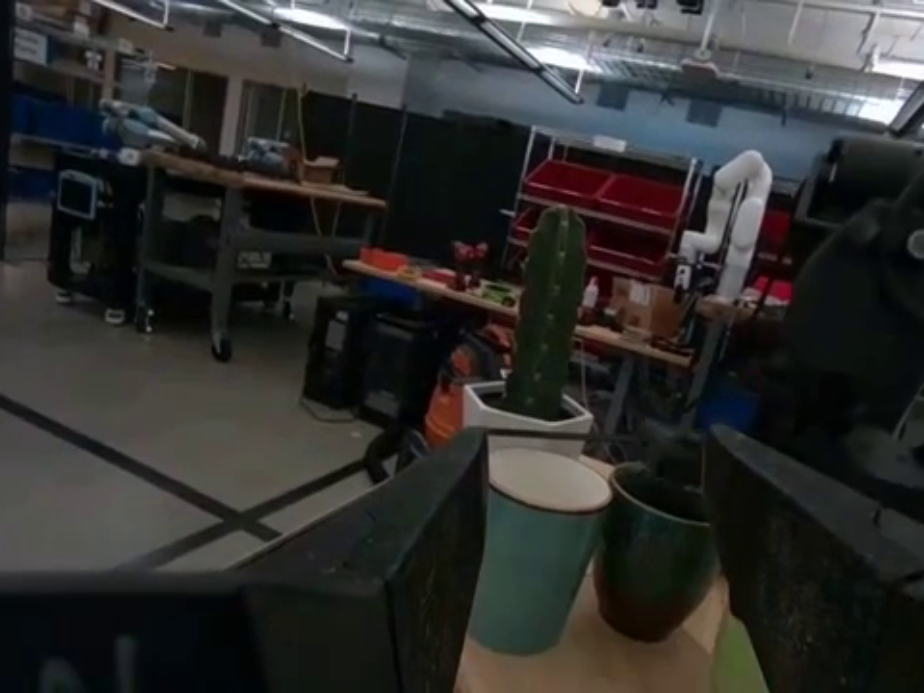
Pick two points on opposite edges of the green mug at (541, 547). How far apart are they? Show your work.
Actual size ≈ 13.5 cm
Endpoints: (529, 652), (553, 455)
Apparent size = √((553 − 529)² + (652 − 455)²) = 198 px
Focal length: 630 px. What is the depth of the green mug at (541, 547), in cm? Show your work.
Distance from the camera = focal length × actual size ÷ apparent size = 630 × 13.5 ÷ 198 = 43.0 cm
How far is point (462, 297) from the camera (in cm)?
282.1
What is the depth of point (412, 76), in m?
5.150
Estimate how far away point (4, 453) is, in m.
2.044
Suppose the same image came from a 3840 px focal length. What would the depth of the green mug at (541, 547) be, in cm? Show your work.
Distance from the camera = focal length × actual size ÷ apparent size = 3840 × 13.5 ÷ 198 = 261.8 cm
